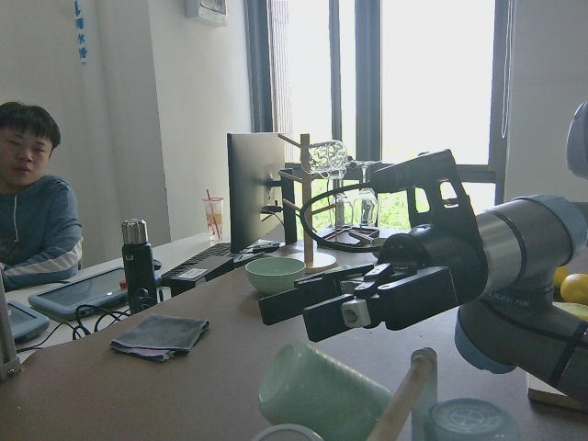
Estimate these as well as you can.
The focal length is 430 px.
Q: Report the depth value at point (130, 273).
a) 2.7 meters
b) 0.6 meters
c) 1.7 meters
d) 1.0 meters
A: d
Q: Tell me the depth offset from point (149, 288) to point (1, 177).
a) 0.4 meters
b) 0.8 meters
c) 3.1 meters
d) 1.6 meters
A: a
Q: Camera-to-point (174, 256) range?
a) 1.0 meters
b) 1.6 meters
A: b
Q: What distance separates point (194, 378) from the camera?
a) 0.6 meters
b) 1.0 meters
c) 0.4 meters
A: a
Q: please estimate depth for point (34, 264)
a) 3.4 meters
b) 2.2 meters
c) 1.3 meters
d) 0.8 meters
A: c
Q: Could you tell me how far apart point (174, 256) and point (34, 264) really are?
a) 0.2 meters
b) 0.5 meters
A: b
